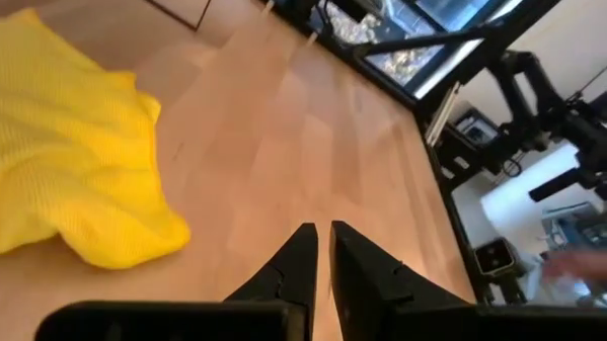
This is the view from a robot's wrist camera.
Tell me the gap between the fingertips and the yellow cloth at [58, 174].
around 5.9 in
